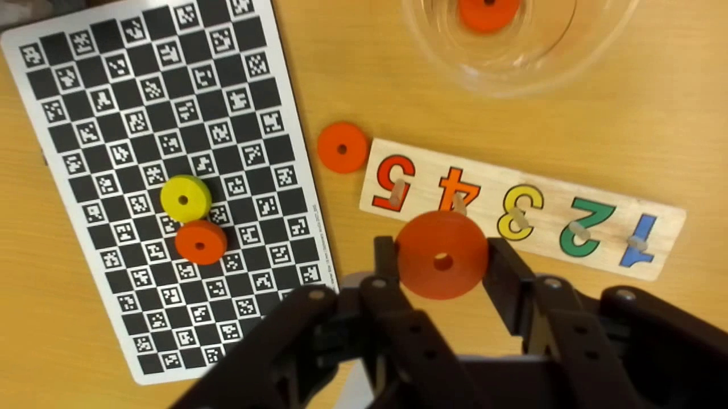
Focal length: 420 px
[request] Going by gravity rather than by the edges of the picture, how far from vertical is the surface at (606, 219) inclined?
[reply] 89 deg
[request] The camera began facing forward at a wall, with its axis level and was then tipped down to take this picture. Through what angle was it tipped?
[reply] 71 deg
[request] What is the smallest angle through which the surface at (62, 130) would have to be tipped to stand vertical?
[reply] 86 deg
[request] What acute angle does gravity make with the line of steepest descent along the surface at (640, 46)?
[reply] 90 deg
